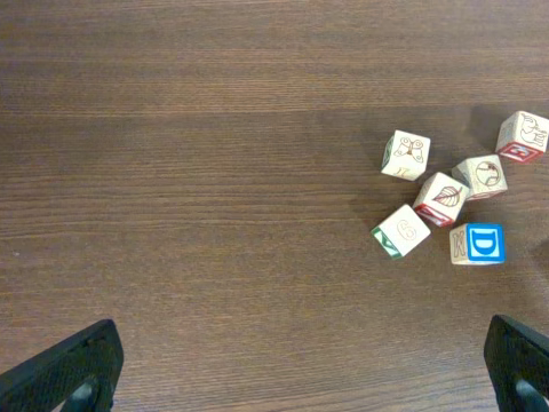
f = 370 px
Question: What's the straight-line gap from fingertip to the red-faced cube at pixel [525, 127]? Answer in a sentence.
Answer: Right now, the red-faced cube at pixel [525, 127] is 30.8 cm from the gripper tips.

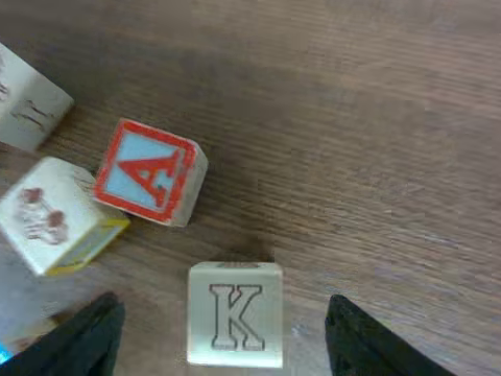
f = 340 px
Question: What's the straight-line gap from fingertip to the red-faced cube at pixel [151, 175]? Answer in a sentence.
Answer: Right now, the red-faced cube at pixel [151, 175] is 5.2 cm from the gripper tips.

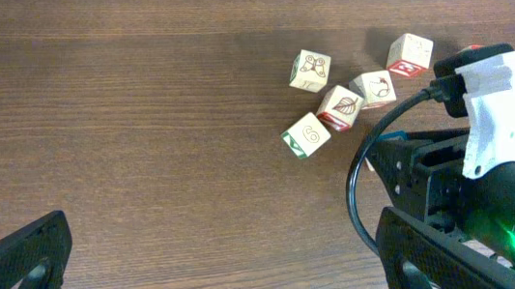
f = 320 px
Question: What's the straight-line gap from fingertip to the red-faced cube at pixel [411, 47]? Answer in a sentence.
Answer: Right now, the red-faced cube at pixel [411, 47] is 30.8 cm from the gripper tips.

